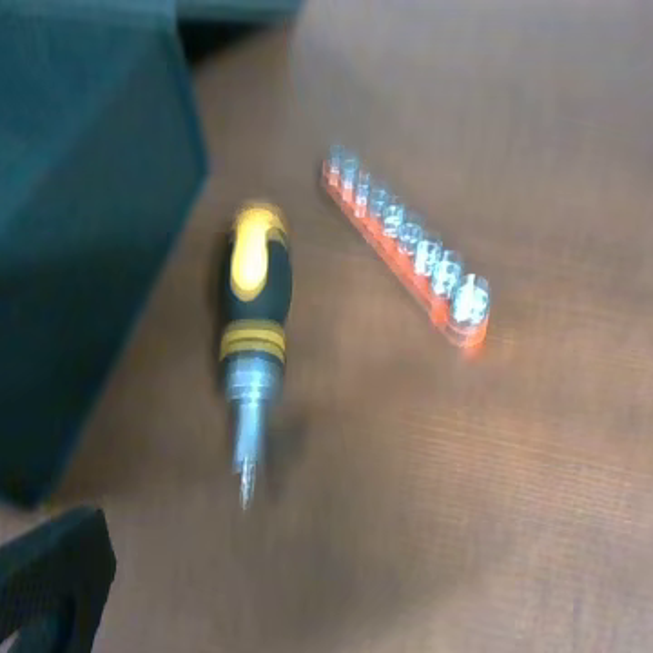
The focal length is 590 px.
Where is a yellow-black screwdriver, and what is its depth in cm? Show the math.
Pixel: (256, 272)
Edge pixels: (255, 204), (255, 483)
Apparent size = 483 − 204 = 279 px
Real size ≈ 11.5 cm
Depth = focal length × real size ÷ apparent size = 590 × 11.5 ÷ 279 = 24.3 cm
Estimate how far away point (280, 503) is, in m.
0.208
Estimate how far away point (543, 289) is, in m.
0.271
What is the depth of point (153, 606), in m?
0.187
